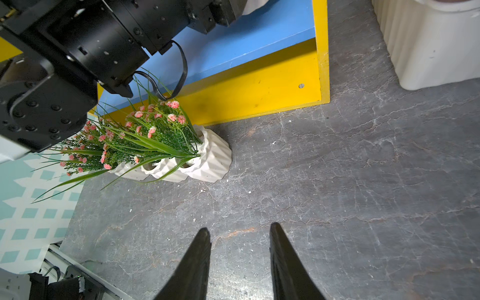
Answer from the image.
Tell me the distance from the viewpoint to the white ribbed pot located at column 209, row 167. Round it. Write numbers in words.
Twenty-nine centimetres
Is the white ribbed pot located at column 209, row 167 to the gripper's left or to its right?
Left
